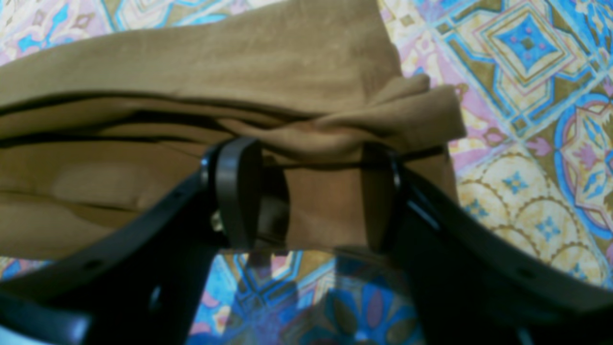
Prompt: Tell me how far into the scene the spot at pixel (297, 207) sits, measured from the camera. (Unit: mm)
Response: about 124 millimeters

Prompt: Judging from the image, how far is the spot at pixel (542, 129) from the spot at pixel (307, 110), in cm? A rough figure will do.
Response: about 14 centimeters

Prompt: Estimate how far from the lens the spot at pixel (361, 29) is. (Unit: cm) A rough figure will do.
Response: about 14 centimeters

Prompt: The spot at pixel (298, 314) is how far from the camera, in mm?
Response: about 135 millimeters

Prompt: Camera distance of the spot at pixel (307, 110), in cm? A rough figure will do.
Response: about 11 centimeters

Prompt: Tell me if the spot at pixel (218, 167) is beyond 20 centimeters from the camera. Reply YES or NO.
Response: NO

